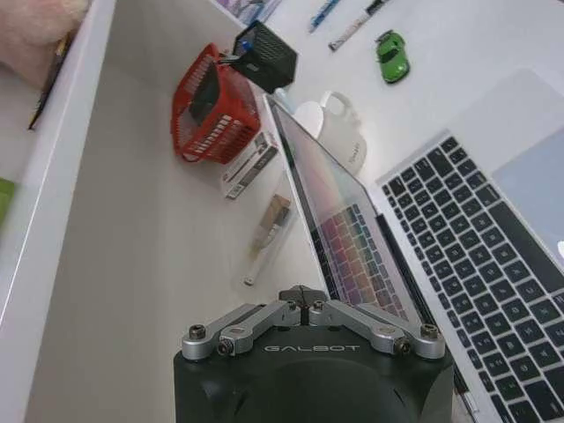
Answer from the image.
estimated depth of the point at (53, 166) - 0.215 m
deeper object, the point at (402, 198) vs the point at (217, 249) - the point at (217, 249)
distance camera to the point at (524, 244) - 0.290 m
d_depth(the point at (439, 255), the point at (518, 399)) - 0.078 m
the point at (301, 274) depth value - 0.474 m
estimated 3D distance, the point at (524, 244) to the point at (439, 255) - 0.073 m
